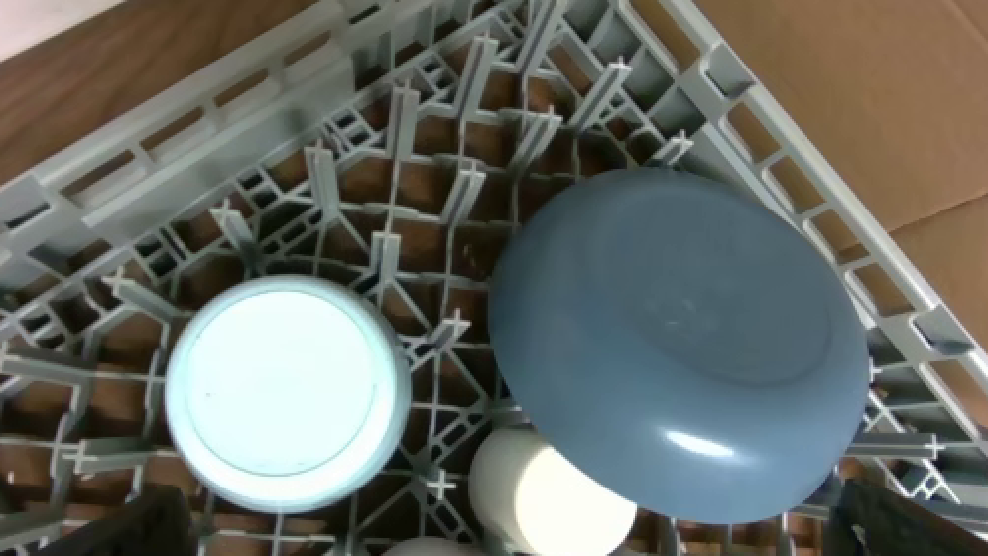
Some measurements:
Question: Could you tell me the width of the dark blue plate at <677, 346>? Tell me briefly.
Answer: The dark blue plate at <677, 346> is approximately 18.2 cm in width.

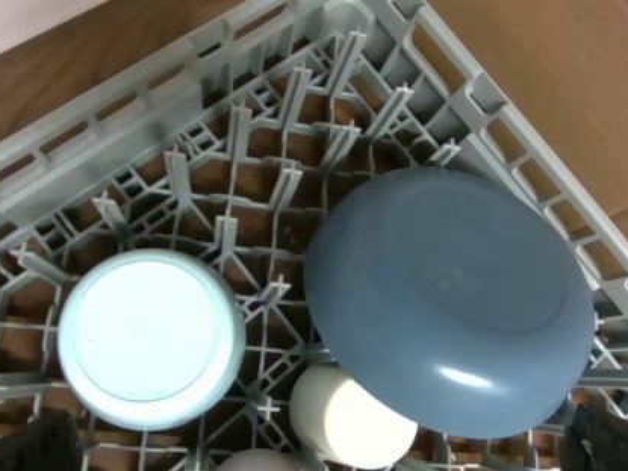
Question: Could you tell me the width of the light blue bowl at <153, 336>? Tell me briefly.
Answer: The light blue bowl at <153, 336> is approximately 10.2 cm in width.

